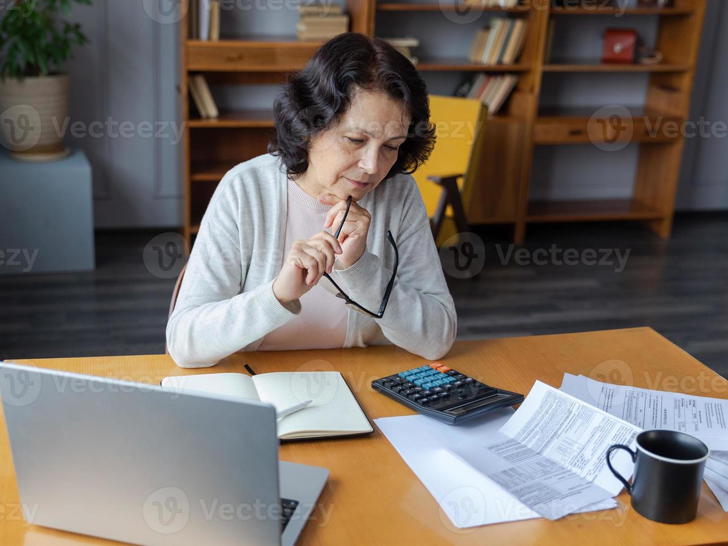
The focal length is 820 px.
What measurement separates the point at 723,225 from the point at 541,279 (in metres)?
1.70

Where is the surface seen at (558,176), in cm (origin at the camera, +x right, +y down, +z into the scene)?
(117, -58, 493)

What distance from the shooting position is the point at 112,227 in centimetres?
437

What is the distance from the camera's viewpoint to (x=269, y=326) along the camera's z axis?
4.58 ft

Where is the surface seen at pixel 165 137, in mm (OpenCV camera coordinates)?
(-1043, -710, 4291)

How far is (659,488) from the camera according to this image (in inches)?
41.2

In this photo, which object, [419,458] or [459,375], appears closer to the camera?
[419,458]

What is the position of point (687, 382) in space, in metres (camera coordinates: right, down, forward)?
(0.57, 0.19, 1.45)

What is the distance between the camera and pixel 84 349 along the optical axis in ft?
9.96

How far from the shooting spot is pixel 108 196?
14.2ft

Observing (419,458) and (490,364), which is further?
(490,364)

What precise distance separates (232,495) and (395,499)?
28cm

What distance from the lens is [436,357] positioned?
1.53 metres

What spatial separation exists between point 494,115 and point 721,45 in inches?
58.9

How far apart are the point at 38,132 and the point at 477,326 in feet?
7.04

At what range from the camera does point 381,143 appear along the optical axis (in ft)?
4.74

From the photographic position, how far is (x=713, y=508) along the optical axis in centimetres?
110

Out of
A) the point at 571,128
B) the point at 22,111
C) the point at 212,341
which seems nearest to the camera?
the point at 212,341

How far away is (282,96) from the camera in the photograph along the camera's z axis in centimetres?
157

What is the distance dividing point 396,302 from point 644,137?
11.3ft

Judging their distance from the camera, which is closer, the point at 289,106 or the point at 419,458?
the point at 419,458

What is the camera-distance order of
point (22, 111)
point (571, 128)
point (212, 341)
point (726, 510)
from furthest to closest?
1. point (571, 128)
2. point (22, 111)
3. point (212, 341)
4. point (726, 510)

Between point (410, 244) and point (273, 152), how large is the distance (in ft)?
1.09
